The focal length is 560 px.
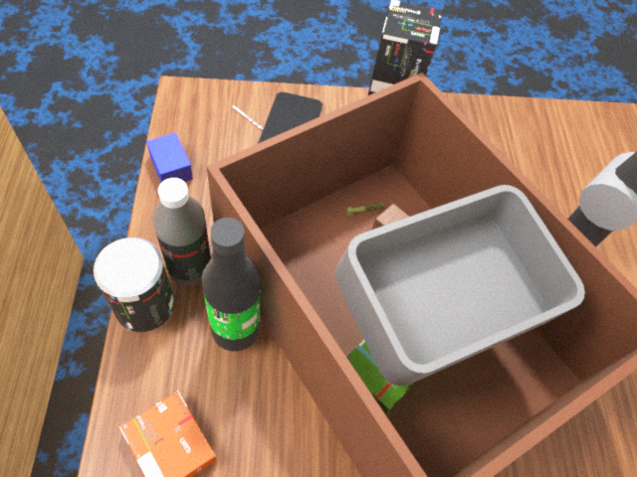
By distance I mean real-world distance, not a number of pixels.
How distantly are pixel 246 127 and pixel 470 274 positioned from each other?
0.422m

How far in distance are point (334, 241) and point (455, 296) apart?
0.214 metres

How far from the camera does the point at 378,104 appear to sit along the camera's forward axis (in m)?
0.690

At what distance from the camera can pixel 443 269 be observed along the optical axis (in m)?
0.610

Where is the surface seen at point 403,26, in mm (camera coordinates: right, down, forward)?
(104, -260, 694)

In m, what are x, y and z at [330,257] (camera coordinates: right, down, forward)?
(0.016, 0.026, 0.752)

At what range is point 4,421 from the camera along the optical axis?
1.047 metres

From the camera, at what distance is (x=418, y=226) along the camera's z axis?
0.581 meters

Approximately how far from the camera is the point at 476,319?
59.2cm

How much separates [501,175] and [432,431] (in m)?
0.304

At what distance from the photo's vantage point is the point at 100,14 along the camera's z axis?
193.7 cm

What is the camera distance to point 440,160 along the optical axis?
29.15 inches

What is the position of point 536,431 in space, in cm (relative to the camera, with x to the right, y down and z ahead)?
(18.7, 16.6, 49.3)

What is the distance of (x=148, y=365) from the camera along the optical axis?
657mm

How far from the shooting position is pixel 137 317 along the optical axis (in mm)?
633

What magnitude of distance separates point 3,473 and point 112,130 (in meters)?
1.003

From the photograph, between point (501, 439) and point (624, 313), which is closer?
point (624, 313)

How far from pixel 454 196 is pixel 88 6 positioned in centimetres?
174.1

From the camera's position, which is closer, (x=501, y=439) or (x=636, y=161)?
(x=636, y=161)

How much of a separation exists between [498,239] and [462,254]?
0.163ft
